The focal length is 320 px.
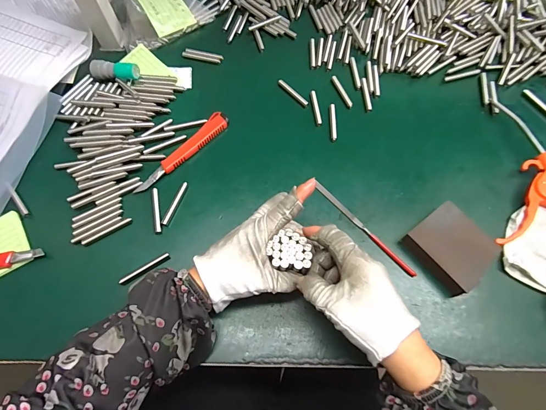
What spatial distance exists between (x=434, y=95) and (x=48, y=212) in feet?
1.76

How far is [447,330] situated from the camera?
0.34 meters

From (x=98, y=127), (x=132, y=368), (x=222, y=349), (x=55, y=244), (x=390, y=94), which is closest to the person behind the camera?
(x=132, y=368)

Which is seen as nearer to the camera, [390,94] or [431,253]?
[431,253]

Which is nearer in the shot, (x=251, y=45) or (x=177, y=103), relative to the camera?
(x=177, y=103)

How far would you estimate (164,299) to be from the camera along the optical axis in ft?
0.95

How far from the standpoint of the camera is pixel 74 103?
44.2cm

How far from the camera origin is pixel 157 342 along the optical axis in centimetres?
28.0

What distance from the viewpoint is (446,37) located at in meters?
0.51

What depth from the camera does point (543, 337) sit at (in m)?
0.34

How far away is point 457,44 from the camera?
0.50 meters

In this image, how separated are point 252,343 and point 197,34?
467 millimetres

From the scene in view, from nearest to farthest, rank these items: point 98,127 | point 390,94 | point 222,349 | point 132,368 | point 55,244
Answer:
1. point 132,368
2. point 222,349
3. point 55,244
4. point 98,127
5. point 390,94

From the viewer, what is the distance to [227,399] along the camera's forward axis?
48.8 cm

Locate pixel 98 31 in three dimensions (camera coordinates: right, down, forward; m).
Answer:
(-0.259, -0.257, 0.481)

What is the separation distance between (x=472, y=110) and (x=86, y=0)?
0.56 metres

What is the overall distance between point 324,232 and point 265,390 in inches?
13.03

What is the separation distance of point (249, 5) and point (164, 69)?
18.5cm

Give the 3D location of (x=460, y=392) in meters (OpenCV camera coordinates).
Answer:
(0.137, 0.137, 0.238)

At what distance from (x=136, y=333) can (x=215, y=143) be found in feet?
0.82

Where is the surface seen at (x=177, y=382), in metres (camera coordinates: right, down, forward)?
(-0.142, 0.265, 0.485)

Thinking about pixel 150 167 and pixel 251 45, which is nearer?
pixel 150 167

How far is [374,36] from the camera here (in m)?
0.51
